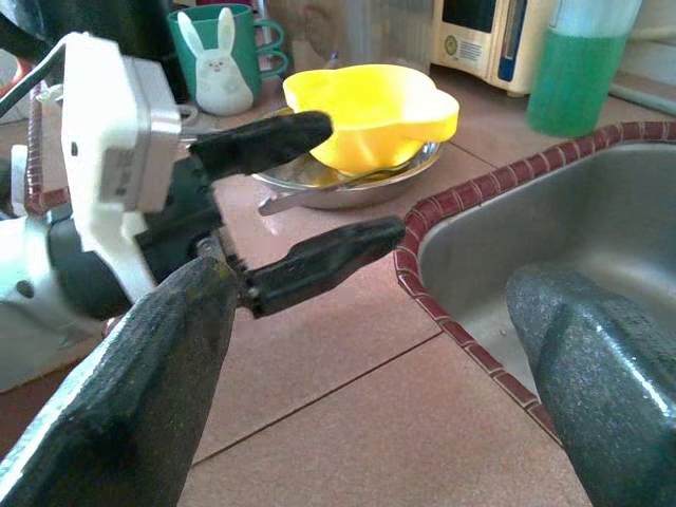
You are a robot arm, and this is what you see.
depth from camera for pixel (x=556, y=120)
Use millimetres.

~371 mm.

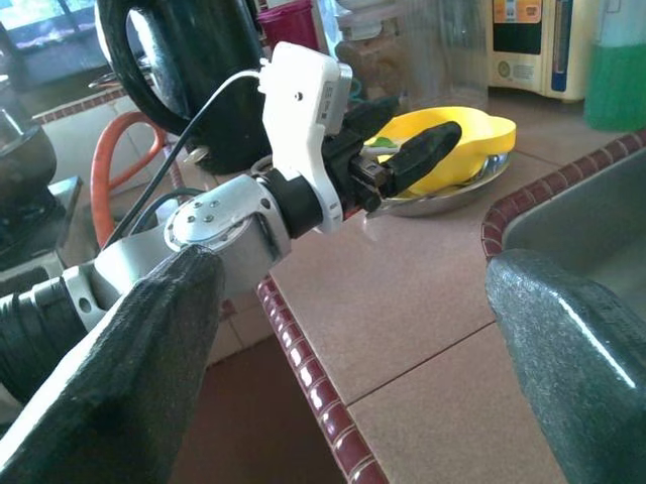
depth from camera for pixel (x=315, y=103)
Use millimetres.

~225 mm.

